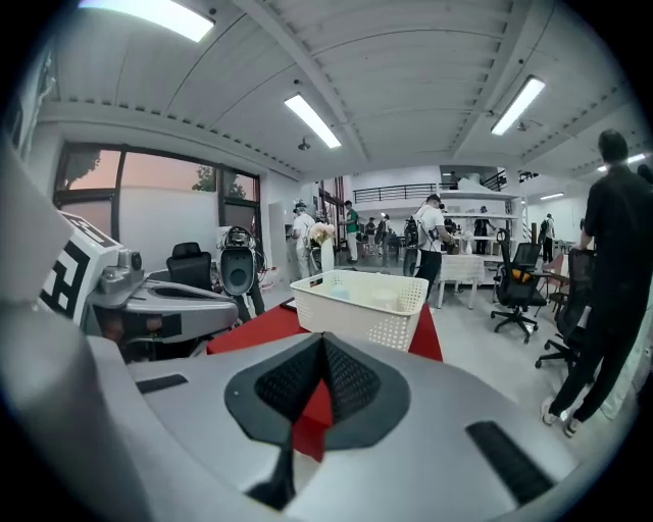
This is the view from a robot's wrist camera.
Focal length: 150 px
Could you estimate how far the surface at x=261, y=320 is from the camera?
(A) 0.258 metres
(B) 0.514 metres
(B)

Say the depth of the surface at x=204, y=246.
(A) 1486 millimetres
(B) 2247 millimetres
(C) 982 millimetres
(B)

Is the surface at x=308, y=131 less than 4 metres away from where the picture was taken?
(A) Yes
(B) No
(A)

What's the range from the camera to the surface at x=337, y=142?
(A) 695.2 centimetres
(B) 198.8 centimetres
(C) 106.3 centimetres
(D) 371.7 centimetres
(B)

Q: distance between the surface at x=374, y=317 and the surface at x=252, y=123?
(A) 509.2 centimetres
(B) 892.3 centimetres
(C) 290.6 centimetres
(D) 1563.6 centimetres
(C)

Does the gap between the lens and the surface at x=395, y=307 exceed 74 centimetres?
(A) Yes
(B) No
(B)

